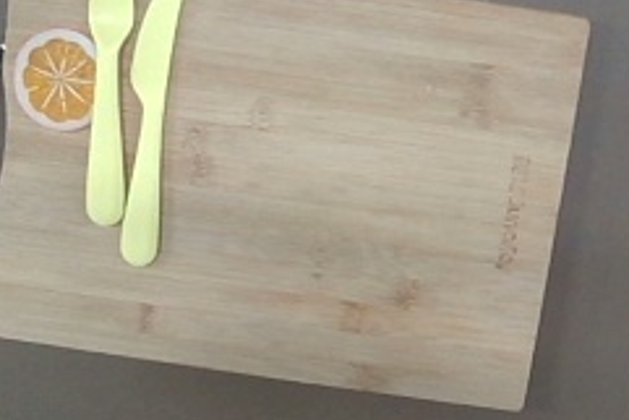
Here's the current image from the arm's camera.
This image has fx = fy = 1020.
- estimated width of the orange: 1.8 in
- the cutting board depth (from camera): 22.8 in
